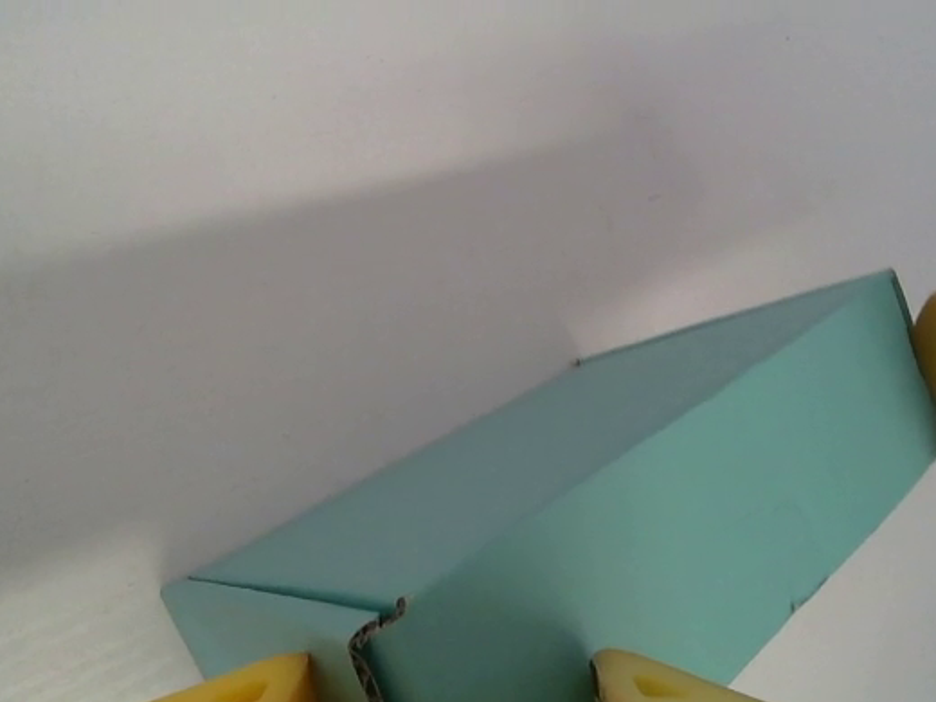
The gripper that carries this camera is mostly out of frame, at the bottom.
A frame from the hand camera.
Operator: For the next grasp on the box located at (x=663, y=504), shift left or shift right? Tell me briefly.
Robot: Hmm, right.
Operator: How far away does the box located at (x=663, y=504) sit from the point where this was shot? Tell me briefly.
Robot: Maybe 11 cm.
